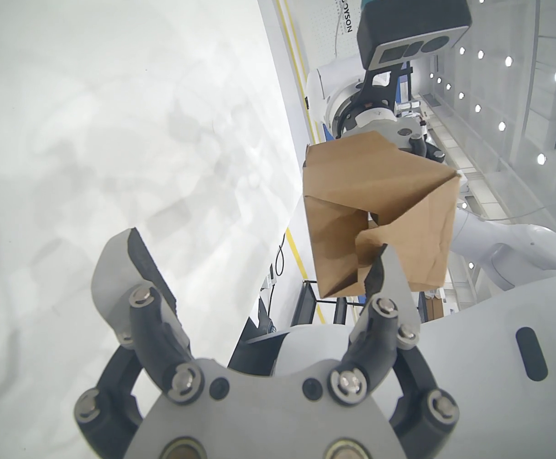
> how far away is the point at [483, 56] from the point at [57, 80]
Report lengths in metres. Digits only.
6.64
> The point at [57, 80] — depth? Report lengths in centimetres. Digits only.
15
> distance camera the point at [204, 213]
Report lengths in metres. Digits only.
0.31
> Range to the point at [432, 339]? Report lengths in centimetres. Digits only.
35
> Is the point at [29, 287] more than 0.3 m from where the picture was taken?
no
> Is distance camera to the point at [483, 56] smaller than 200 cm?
no
